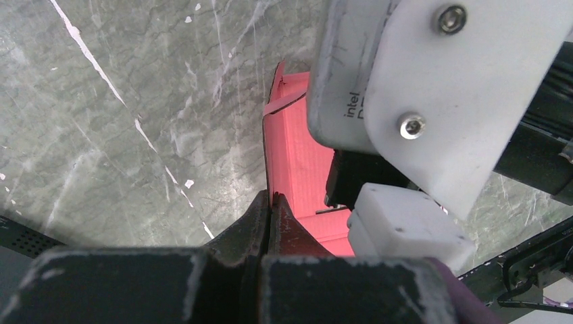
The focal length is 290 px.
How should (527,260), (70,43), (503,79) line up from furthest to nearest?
(527,260) > (70,43) > (503,79)

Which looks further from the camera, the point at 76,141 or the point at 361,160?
the point at 76,141

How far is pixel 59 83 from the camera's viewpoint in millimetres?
196

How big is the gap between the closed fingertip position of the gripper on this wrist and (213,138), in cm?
10.3

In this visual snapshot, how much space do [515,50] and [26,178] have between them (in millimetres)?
282

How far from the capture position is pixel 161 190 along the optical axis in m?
0.235

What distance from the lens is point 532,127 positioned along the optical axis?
0.335 ft

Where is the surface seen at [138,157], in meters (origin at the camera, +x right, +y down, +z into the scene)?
(-0.113, -0.005, 0.223)

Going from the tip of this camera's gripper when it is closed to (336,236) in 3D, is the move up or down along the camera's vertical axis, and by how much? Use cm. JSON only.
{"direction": "down", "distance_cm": 5.3}

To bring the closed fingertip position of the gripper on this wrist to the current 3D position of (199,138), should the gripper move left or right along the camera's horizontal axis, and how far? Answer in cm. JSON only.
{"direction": "left", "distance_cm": 6.1}

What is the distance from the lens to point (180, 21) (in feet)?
0.651

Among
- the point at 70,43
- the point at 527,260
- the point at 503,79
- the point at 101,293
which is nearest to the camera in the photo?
the point at 101,293

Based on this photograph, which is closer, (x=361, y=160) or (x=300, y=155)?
(x=361, y=160)

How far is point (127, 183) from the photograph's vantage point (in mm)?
228

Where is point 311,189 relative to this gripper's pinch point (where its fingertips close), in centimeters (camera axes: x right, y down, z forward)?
(3.0, 0.6, 11.7)

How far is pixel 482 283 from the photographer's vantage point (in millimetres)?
356

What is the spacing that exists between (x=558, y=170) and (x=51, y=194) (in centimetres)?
30.0

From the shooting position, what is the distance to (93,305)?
0.099ft

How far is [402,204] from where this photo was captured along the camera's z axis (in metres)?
0.063

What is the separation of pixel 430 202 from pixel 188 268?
2.14 inches

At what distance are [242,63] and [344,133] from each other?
0.564 feet

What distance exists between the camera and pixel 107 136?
213 mm

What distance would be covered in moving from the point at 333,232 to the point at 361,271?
258mm

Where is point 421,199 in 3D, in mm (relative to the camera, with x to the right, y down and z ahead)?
(31, 8, 66)

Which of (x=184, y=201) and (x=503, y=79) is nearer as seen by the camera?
(x=503, y=79)

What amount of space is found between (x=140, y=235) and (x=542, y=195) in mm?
425

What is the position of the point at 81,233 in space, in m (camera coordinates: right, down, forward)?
(-0.165, 0.057, 0.233)
